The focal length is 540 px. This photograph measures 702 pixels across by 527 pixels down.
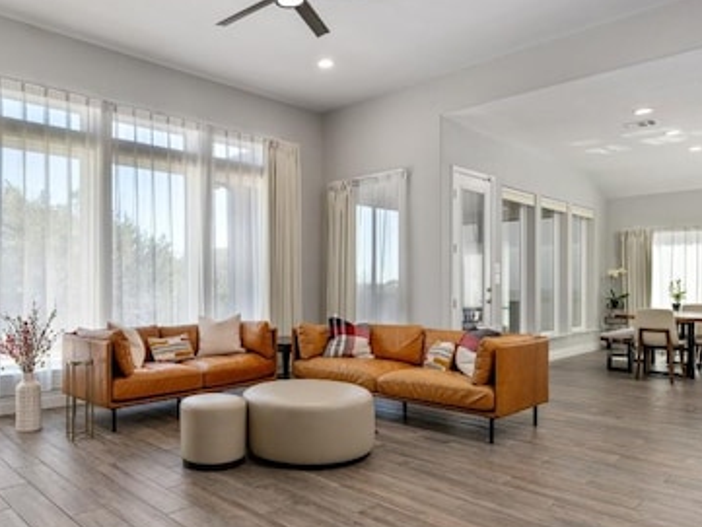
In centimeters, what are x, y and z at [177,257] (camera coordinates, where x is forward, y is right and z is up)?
(547, -186, 6)

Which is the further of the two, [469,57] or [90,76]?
[469,57]

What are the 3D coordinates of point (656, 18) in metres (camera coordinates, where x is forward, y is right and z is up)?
(4.92, 2.45, 2.00)

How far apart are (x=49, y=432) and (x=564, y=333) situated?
7.87 m

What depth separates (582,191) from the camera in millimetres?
9985

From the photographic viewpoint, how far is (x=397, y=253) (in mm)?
6547

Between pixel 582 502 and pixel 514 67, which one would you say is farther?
pixel 514 67

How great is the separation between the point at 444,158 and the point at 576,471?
3.78 meters

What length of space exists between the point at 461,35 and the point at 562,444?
143 inches

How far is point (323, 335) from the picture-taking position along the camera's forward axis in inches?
210

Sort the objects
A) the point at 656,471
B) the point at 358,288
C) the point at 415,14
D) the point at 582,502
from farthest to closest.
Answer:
the point at 358,288
the point at 415,14
the point at 656,471
the point at 582,502

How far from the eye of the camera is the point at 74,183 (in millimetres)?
4675

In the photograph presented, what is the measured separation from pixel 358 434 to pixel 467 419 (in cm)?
163

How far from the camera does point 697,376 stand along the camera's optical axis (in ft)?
24.4

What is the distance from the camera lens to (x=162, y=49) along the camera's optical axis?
16.9ft

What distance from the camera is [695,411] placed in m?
5.35

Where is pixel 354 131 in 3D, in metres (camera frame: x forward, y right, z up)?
(7.04, -0.01, 1.69)

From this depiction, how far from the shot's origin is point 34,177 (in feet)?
14.5

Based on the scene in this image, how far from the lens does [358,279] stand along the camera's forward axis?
6.80 metres

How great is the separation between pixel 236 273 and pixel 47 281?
6.86 ft

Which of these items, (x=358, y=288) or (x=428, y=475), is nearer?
(x=428, y=475)

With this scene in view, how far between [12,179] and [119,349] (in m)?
1.80

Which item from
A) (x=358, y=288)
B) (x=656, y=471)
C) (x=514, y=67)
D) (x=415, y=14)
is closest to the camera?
(x=656, y=471)
